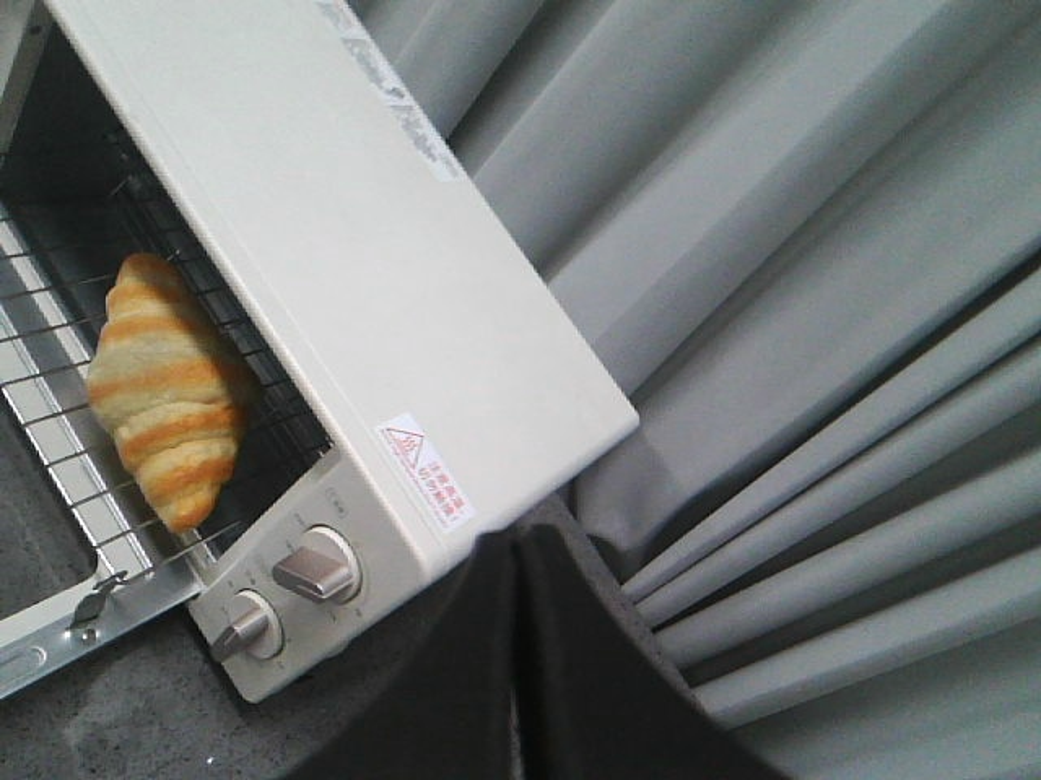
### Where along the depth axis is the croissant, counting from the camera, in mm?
386

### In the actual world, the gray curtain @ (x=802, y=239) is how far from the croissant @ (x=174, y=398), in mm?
411

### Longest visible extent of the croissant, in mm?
115

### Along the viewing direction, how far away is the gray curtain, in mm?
554

